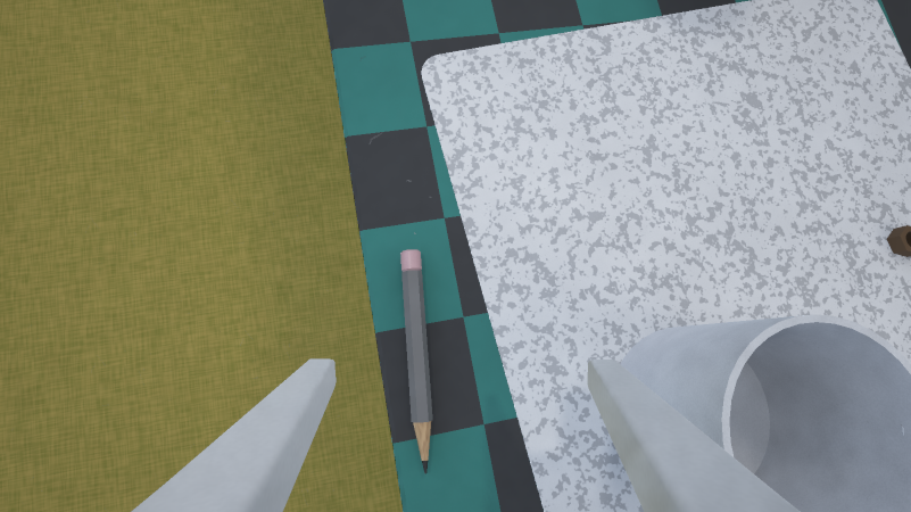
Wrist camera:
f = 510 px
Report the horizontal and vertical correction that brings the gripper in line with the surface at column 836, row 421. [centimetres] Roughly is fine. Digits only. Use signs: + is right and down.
(+18, +9)

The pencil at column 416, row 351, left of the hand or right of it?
left

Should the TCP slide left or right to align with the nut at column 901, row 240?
right

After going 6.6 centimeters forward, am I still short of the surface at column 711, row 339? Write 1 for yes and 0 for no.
1

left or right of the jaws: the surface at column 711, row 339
right

